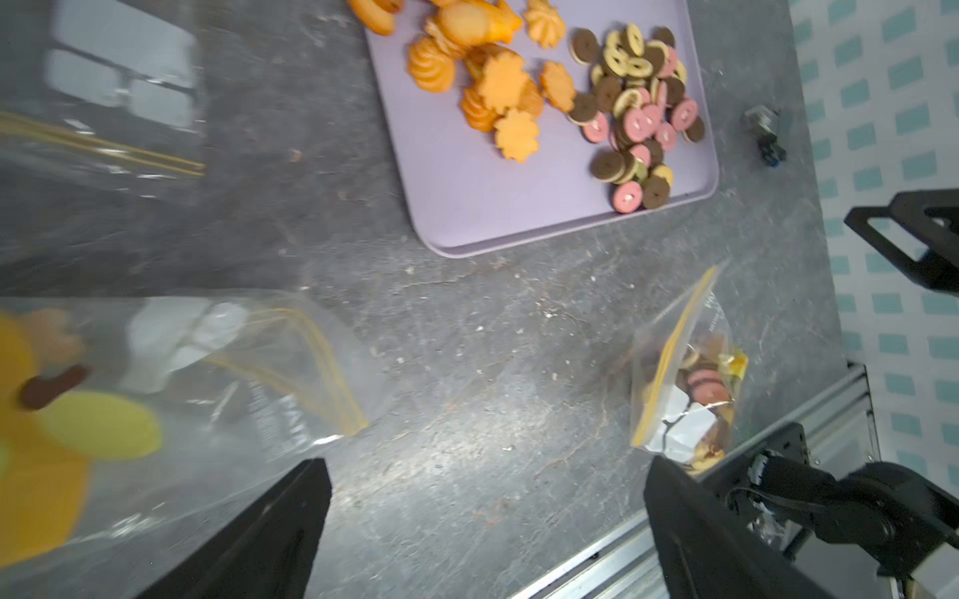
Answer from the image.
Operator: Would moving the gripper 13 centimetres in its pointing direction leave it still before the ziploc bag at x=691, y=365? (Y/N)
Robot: Y
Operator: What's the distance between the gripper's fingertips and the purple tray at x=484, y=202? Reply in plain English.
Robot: From the fingertips, the distance to the purple tray at x=484, y=202 comes to 23.5 centimetres.
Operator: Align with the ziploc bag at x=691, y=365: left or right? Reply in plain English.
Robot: In this image, the ziploc bag at x=691, y=365 sits on the gripper's right.
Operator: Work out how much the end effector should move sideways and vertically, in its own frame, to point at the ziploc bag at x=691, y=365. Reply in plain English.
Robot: To center the ziploc bag at x=691, y=365 on the tool axis, the gripper moves 18.8 centimetres to the right and 10.5 centimetres down.
